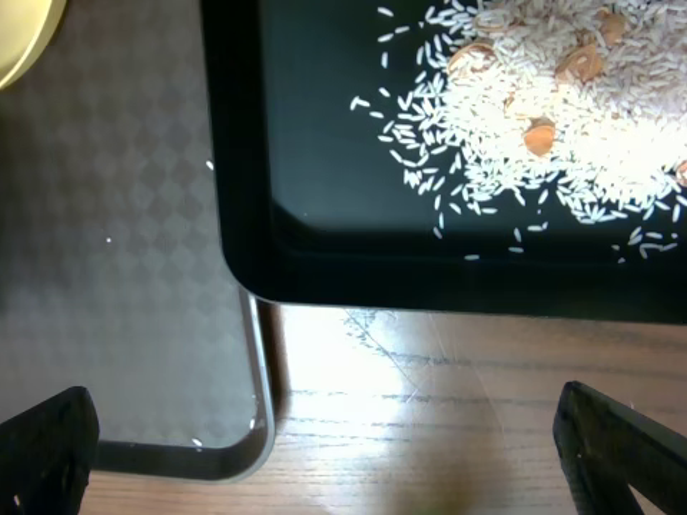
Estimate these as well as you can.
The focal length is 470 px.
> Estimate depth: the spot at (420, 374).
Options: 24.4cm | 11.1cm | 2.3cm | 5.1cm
24.4cm
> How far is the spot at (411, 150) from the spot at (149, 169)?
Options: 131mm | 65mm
131mm
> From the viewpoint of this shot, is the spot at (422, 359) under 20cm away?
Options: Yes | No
No
